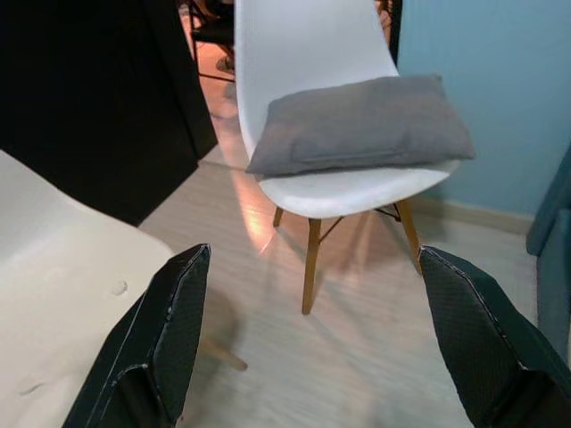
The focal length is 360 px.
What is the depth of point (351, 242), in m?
1.12
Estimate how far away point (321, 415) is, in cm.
79.2
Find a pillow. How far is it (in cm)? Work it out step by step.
Pixel: (385, 120)
Endpoints: (263, 131), (459, 116)
Size in the image = √((459 − 263)² + (131 − 116)²) = 197 px
Actual size ≈ 37.0 cm
Distance from the camera = focal length × actual size / size in the image = 360 × 37.0 / 197 = 67.6 cm
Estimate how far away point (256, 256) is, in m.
1.12
